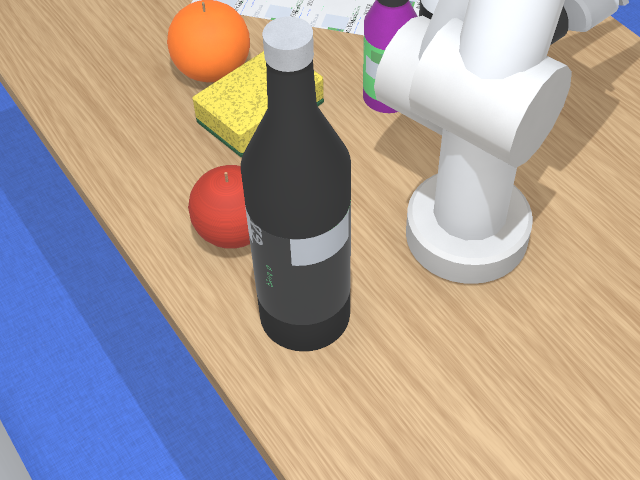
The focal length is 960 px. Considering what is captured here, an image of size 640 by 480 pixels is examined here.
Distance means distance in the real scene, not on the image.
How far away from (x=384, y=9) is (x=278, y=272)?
0.29 metres

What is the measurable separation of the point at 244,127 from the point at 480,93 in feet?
0.93

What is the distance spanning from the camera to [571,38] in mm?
1011

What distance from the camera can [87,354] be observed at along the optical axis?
5.028 feet

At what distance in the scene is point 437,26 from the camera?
0.73 meters

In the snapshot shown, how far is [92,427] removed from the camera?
4.771ft

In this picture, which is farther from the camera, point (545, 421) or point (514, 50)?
point (545, 421)

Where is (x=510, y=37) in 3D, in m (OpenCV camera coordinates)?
(0.129, -0.137, 0.650)

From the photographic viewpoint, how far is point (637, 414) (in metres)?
0.74

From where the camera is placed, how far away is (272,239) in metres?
0.67

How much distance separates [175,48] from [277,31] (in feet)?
1.28

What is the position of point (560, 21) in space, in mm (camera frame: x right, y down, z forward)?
(203, -185, 814)

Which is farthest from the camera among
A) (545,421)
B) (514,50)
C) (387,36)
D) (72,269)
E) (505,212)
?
(72,269)

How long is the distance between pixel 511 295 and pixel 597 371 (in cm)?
9.5

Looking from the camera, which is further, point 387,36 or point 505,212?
point 387,36

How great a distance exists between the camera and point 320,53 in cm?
100.5

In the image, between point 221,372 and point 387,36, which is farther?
point 387,36

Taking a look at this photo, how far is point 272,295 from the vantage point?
2.406ft

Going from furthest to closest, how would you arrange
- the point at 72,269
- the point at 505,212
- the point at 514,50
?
the point at 72,269 → the point at 505,212 → the point at 514,50

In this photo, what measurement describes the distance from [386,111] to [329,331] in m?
0.27

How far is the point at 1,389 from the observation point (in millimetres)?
1497

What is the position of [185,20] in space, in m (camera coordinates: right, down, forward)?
(-0.130, -0.212, 0.931)

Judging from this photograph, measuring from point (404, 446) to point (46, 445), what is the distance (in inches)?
33.94
